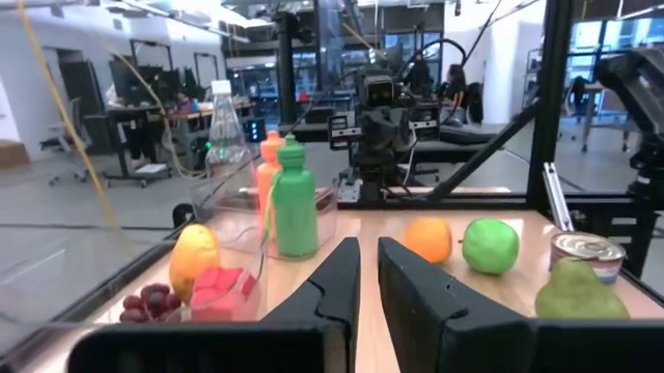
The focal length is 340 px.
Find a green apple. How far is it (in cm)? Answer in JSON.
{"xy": [490, 247], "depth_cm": 46.9}
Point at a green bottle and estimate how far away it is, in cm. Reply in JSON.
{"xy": [294, 193], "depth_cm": 53.2}
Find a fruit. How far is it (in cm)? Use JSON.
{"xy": [197, 255], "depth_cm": 37.8}
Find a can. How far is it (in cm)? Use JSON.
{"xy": [586, 247], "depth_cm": 47.5}
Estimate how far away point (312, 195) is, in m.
0.555
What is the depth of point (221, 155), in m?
0.579
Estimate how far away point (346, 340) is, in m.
0.060
